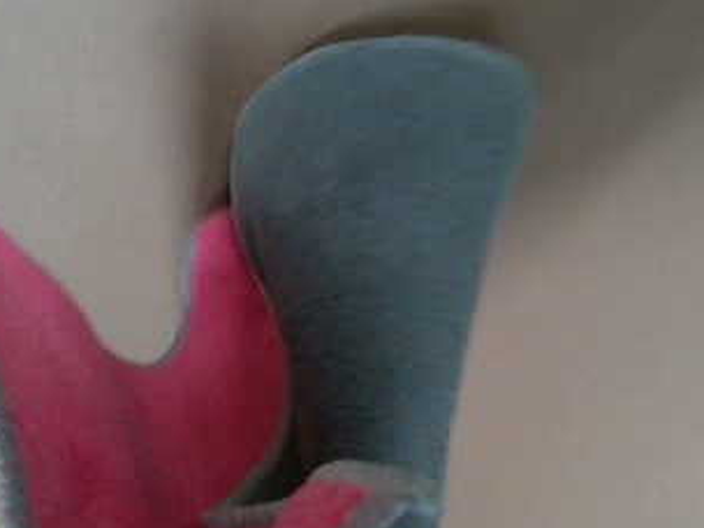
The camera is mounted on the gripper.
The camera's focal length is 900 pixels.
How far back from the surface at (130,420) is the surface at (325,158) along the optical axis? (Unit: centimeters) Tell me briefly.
3cm more distance.
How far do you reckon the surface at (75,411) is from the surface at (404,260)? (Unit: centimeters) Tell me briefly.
About 9cm, straight-line.
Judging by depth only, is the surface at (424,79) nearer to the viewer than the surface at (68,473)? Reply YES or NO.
NO
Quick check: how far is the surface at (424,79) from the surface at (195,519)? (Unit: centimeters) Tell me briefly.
14cm
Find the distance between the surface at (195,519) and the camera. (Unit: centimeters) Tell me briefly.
About 20cm.
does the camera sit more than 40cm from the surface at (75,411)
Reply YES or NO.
NO
